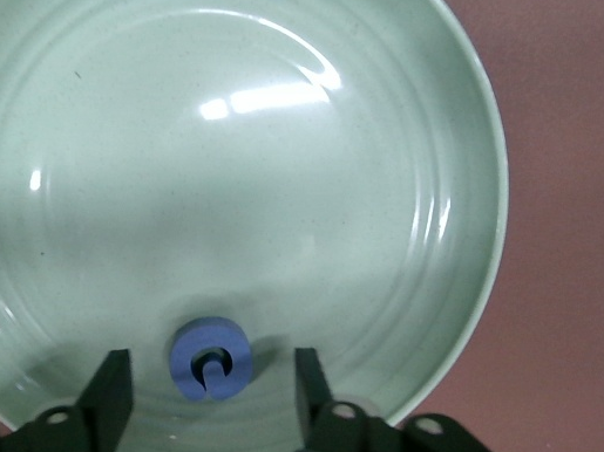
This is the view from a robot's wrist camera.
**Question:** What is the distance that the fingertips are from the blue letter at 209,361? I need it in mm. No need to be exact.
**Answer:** 4

